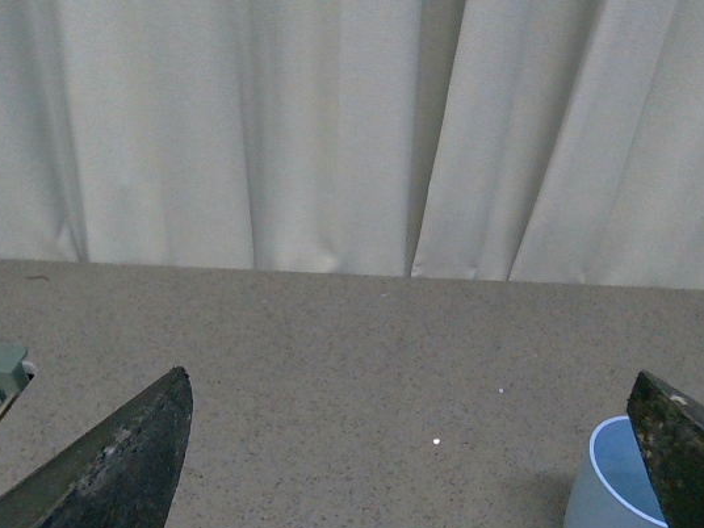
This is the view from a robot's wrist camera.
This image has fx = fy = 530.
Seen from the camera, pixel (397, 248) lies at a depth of 64.5 cm.
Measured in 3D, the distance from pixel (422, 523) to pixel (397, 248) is 34.3 cm.
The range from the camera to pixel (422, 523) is 37.2 cm.
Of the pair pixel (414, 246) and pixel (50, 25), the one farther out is pixel (414, 246).
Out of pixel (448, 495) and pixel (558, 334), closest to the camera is pixel (448, 495).
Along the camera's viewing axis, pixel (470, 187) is 59.6 cm out.
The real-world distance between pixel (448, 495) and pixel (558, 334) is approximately 26.4 cm.
